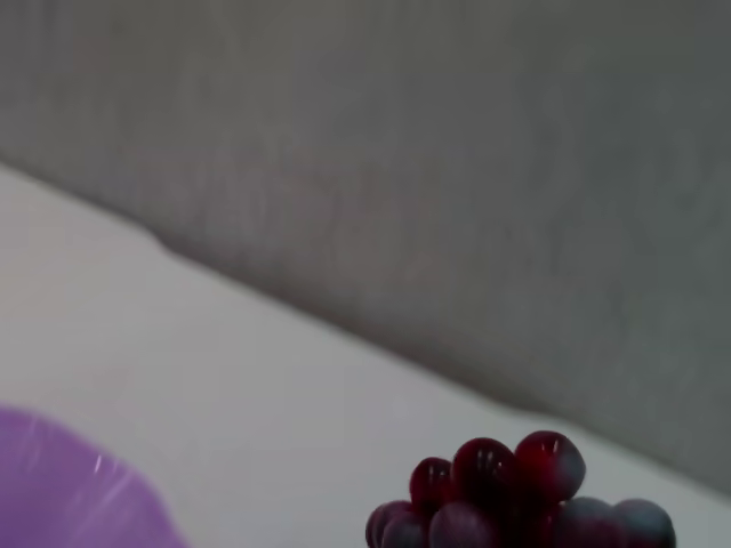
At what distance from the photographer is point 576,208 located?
509mm

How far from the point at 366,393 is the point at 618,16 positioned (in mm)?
315

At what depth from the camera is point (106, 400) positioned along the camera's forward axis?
0.400 m

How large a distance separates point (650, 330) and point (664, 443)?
3.45 inches

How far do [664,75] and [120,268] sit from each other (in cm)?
44.1

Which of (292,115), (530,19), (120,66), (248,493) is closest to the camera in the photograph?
(248,493)

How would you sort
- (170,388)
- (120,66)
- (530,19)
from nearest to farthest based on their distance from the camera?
1. (170,388)
2. (530,19)
3. (120,66)

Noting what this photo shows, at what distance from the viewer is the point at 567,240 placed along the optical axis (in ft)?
1.695

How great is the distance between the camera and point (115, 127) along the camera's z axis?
68.2 cm

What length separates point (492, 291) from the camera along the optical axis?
1.803ft

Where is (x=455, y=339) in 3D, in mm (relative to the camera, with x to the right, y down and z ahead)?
(68, 53, 573)

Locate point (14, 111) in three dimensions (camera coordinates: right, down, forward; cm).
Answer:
(-37.8, -17.3, 73.6)

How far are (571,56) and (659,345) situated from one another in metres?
0.216

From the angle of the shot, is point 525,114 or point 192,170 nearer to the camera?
point 525,114

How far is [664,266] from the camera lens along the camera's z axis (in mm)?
492

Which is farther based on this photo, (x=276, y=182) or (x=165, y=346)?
(x=276, y=182)

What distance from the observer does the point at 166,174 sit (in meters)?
0.668

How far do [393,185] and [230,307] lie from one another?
0.555 feet

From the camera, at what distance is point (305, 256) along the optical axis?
2.030 feet

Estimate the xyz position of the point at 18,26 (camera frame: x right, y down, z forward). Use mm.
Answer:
(-359, -252, 706)

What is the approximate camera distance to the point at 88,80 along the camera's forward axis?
2.243ft

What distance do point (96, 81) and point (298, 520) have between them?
508 mm

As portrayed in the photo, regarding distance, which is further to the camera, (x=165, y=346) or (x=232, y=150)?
(x=232, y=150)
